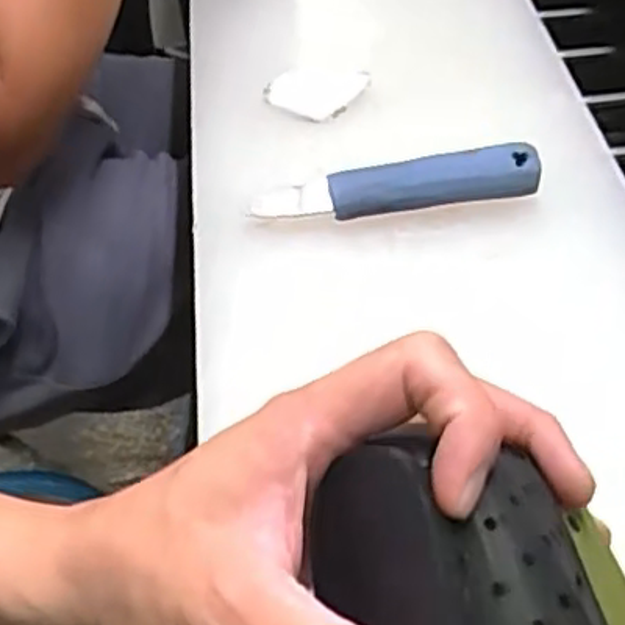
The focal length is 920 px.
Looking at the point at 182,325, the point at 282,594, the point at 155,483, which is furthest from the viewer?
the point at 182,325

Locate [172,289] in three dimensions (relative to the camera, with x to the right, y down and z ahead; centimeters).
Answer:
(-10.3, -1.7, 68.7)

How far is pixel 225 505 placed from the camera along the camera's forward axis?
0.27m

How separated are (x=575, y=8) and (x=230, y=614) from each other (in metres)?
0.65

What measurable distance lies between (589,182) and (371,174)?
0.12m

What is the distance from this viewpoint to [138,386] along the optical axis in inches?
28.43

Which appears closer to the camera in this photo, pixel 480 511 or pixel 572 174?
pixel 480 511

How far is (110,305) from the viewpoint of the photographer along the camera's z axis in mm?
657

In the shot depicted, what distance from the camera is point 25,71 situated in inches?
20.14

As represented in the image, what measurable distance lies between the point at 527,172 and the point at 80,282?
0.32m

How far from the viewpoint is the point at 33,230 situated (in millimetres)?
616

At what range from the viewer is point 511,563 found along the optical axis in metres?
0.25

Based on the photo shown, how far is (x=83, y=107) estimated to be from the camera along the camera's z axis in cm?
78.5

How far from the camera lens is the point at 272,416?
0.28 metres

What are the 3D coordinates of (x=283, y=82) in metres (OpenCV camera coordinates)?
(-0.018, -0.148, 0.589)

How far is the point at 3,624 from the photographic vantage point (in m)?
0.29

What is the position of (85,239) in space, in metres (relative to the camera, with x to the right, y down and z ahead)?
(-0.153, -0.049, 0.626)

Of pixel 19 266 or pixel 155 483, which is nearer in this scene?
pixel 155 483

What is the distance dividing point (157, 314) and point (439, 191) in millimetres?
271

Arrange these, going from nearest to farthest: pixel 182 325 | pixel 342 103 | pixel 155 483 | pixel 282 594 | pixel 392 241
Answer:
pixel 282 594
pixel 155 483
pixel 392 241
pixel 342 103
pixel 182 325

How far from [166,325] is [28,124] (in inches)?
8.26

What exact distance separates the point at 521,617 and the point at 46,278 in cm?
46.6

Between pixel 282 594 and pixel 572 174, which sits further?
pixel 572 174
